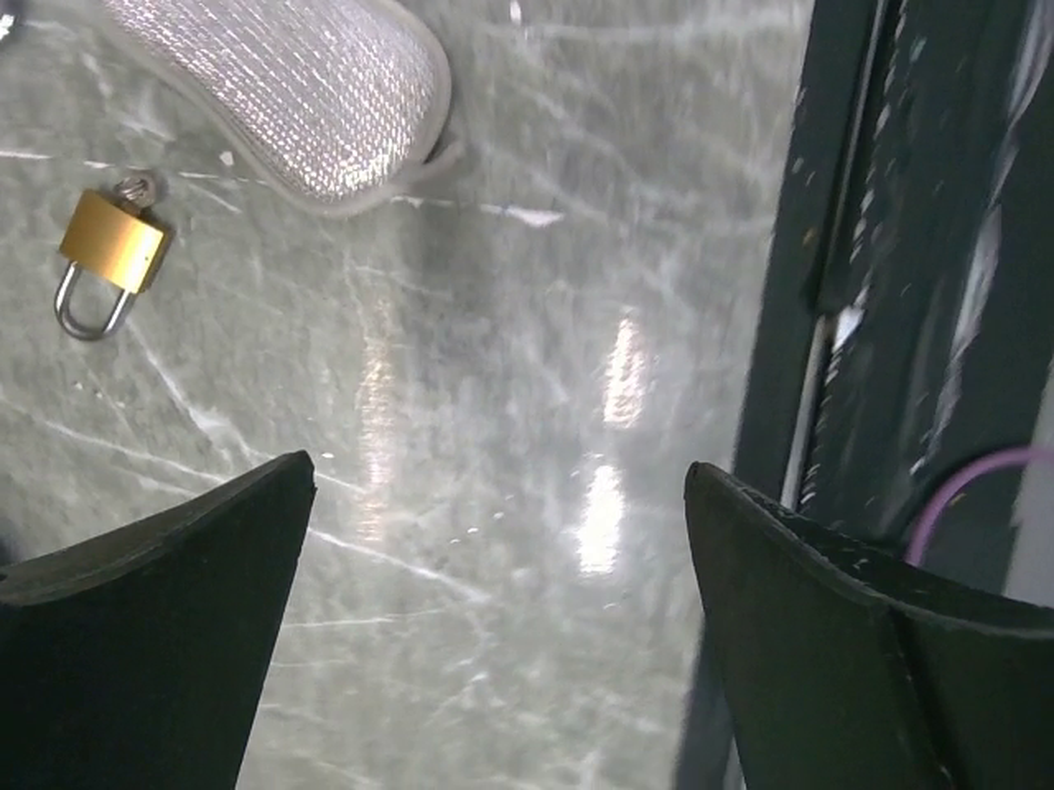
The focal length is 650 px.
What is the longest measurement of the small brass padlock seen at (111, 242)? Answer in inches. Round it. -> 3 in.
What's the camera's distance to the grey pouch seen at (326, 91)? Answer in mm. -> 267 mm.
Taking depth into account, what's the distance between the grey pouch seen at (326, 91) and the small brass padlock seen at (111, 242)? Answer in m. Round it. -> 0.11 m.
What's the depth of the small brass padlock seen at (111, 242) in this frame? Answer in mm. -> 277 mm.
